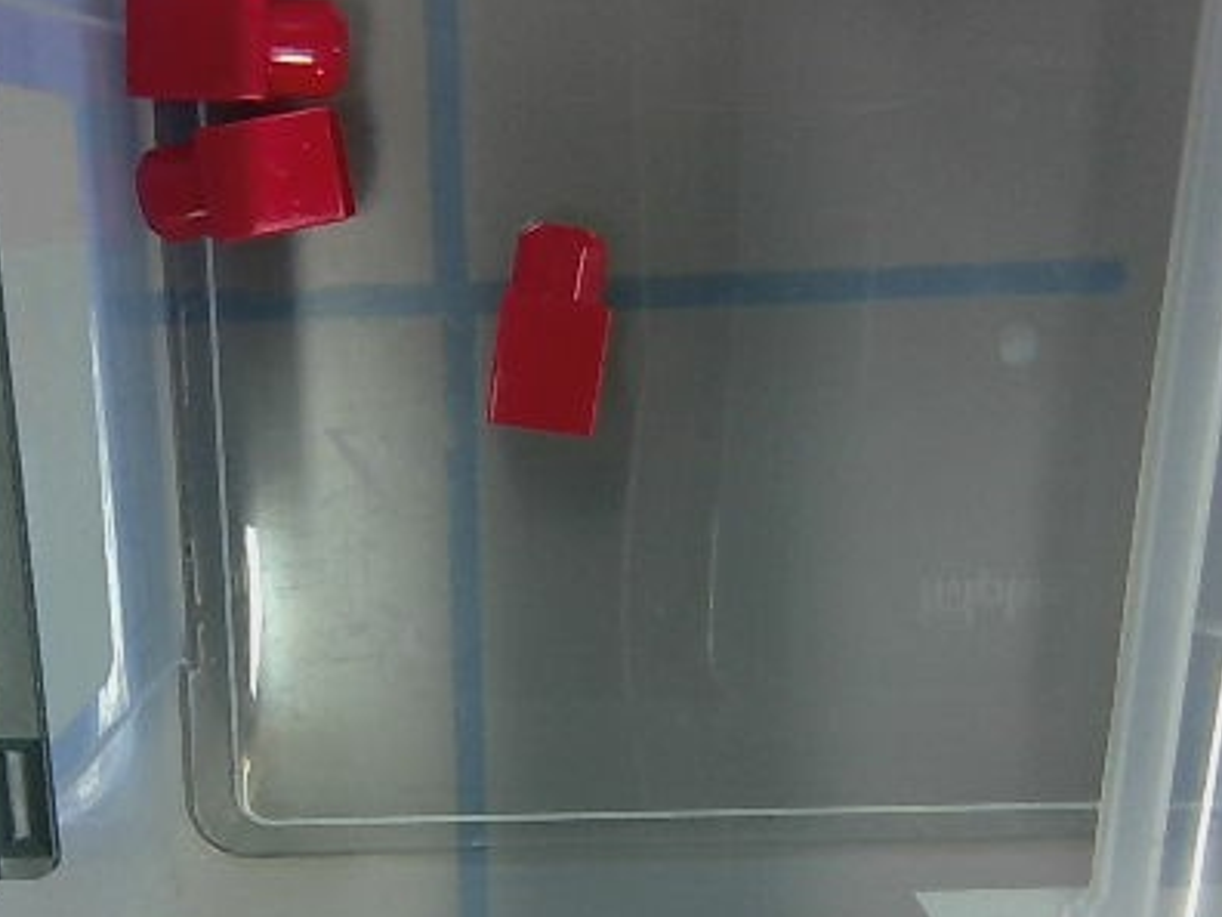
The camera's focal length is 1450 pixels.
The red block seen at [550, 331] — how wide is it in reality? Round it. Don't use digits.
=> Three centimetres.
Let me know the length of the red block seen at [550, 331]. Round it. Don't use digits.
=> Six centimetres.
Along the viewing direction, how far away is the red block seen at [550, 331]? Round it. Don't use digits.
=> Forty-one centimetres.
